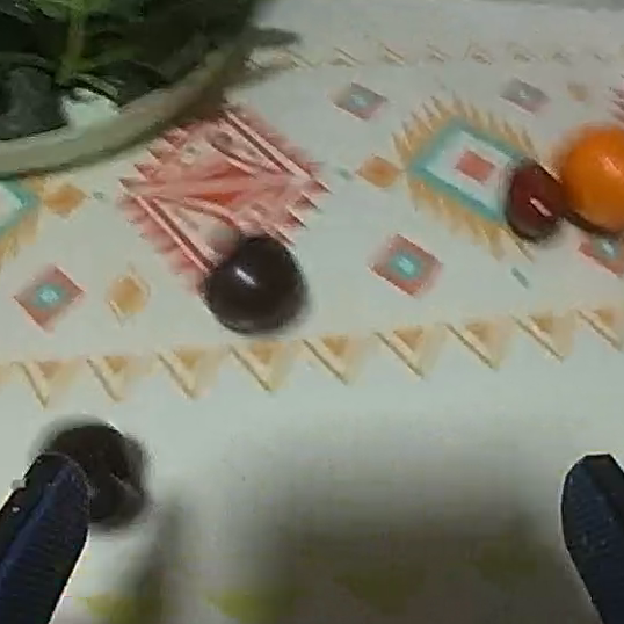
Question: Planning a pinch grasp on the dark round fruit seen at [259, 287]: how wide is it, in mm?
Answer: 28

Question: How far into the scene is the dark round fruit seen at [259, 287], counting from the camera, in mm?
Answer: 195

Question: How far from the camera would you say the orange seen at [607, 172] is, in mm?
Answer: 217

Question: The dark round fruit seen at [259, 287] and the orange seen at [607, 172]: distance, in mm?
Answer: 117

